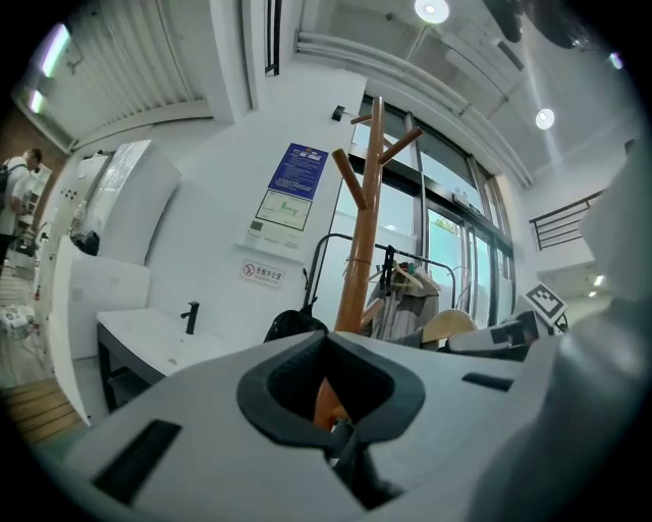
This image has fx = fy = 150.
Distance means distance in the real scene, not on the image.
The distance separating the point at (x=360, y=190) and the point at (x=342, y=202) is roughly 122 cm.
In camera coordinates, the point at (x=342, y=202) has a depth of 135 cm.
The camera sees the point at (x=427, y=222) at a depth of 146 cm.
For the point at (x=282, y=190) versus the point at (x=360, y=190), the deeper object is the point at (x=282, y=190).
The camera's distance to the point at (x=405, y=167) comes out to 150 cm.
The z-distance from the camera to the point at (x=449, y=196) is 159 cm.
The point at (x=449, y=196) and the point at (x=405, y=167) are 73 cm apart.
